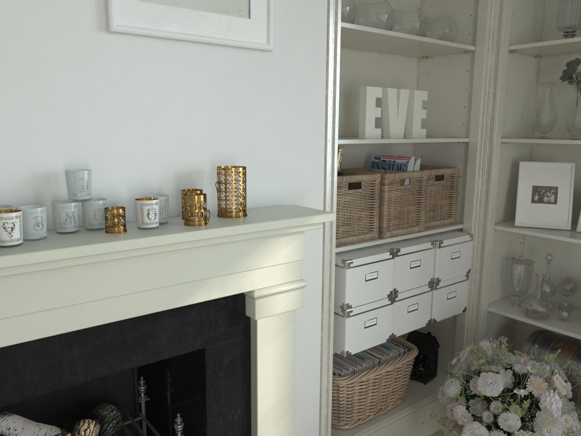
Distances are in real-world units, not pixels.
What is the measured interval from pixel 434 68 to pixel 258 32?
128cm

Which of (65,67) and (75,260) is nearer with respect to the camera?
(75,260)

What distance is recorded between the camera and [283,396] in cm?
158

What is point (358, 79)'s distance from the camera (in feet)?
7.57

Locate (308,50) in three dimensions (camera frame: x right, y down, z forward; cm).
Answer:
(6, -54, 164)

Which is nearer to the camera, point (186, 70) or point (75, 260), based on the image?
point (75, 260)

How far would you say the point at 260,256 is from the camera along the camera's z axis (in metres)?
1.42

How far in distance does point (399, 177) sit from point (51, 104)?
1.35 meters

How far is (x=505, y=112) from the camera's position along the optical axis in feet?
7.71

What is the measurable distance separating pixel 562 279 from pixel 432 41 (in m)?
1.31

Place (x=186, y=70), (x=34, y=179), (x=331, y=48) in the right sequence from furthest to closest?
1. (x=331, y=48)
2. (x=186, y=70)
3. (x=34, y=179)

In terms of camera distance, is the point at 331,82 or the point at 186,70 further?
the point at 331,82

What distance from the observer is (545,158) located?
2.50m

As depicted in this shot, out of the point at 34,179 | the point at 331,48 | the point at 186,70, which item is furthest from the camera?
the point at 331,48

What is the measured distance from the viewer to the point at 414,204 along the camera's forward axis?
7.19ft

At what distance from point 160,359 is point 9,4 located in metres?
0.92

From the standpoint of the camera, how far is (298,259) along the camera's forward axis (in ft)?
4.95

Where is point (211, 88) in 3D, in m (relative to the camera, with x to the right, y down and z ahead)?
(-0.23, -0.37, 1.44)

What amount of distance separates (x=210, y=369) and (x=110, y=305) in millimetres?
394

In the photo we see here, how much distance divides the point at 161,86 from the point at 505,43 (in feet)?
5.33

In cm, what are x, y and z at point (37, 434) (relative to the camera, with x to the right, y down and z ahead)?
(-70, 60, 139)

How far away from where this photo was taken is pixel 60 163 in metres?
1.22

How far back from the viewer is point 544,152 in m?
2.50
